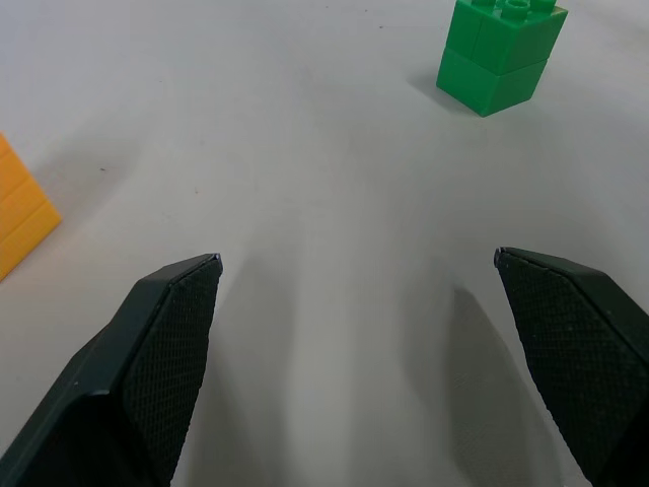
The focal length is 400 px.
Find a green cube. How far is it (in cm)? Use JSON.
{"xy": [485, 91], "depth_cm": 16.4}
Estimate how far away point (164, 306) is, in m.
0.069
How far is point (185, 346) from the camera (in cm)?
7.6
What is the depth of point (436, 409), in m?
0.091
